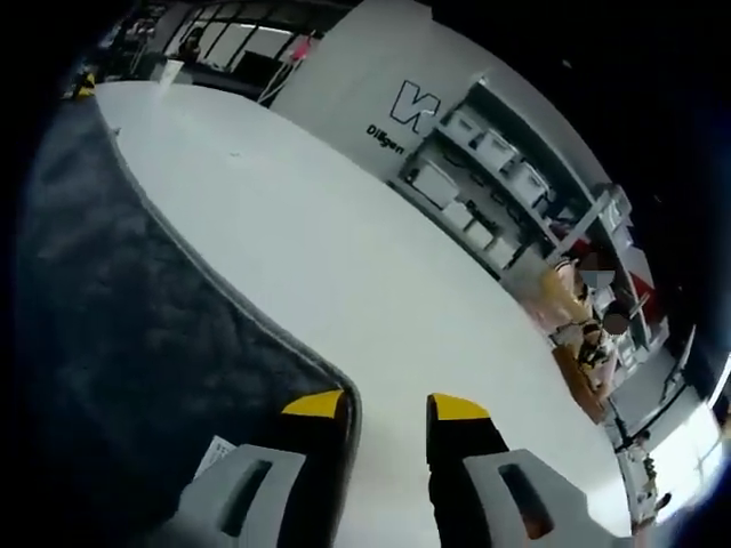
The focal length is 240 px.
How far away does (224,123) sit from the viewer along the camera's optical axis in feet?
1.034

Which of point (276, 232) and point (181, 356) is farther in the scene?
point (276, 232)

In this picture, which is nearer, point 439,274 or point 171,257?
point 171,257

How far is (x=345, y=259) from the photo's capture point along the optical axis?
23.5 cm

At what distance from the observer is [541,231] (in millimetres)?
1867

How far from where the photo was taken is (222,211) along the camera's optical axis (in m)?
0.161

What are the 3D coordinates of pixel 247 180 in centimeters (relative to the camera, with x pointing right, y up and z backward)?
(-14.5, 11.4, -22.1)

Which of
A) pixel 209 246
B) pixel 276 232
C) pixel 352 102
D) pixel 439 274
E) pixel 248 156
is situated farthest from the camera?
pixel 352 102

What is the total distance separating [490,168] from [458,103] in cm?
98.7

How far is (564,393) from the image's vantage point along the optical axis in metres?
0.462

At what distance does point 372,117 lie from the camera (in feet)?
6.758

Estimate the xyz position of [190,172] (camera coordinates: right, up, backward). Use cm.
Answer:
(-18.4, 10.9, -16.3)

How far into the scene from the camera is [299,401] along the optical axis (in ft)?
0.311

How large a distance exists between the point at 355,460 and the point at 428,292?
0.785 feet

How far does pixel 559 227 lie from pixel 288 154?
9.341 ft

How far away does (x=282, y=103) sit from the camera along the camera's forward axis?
6.529ft

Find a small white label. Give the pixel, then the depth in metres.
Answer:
[214,454], 0.056 metres

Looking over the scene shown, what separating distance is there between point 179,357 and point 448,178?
2152 millimetres
